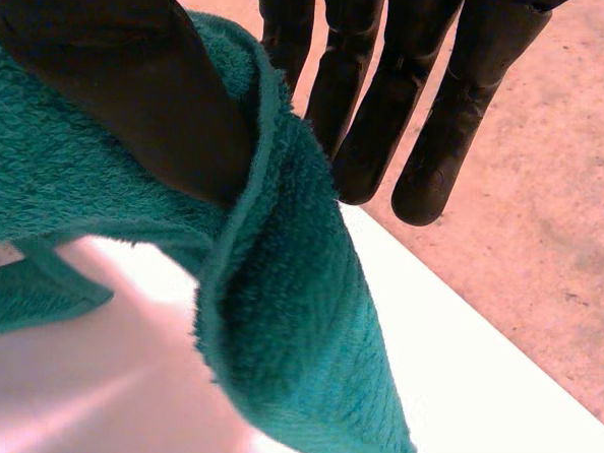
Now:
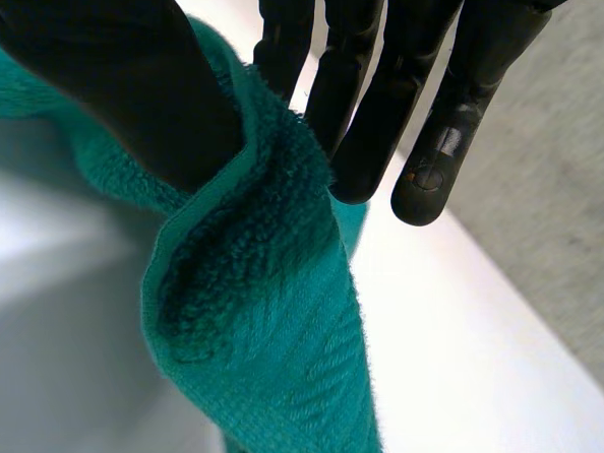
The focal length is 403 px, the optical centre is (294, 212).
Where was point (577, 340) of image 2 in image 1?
[596, 401]
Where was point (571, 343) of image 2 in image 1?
[592, 405]
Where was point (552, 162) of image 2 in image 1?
[532, 220]
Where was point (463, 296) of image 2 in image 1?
[466, 375]
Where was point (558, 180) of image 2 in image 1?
[542, 237]
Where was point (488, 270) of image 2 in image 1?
[489, 336]
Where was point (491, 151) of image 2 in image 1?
[471, 215]
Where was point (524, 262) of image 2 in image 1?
[524, 323]
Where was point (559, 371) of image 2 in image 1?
[585, 442]
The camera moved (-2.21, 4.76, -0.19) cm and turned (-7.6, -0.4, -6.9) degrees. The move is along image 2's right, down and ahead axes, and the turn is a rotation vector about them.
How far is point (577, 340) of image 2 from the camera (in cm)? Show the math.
Match in image 1: (596, 401)
Lens distortion: small
Without the rotation = (596, 401) rotated by (7.6, 0.4, 6.9) degrees = (563, 373)
Disparity in y = 373 - 340 = 33 px
Pixels from centre = 373 - 212 = 161 px
Depth = (focal length * move down - pixels from centre * move ahead) / disparity = (403 * 4.76 - 161 * (-0.19)) / 33 = (1918.28 - (-30.59)) / 33 = 1948.87 / 33 = 59.1 cm
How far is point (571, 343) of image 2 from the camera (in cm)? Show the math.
Match in image 1: (592, 405)
Lens distortion: small
Without the rotation = (592, 405) rotated by (7.6, 0.4, 6.9) degrees = (558, 376)
Disparity in y = 376 - 343 = 33 px
Pixels from centre = 376 - 212 = 164 px
Depth = (focal length * move down - pixels from centre * move ahead) / disparity = (403 * 4.76 - 164 * (-0.19)) / 33 = (1918.28 - (-31.16)) / 33 = 1949.44 / 33 = 59.1 cm
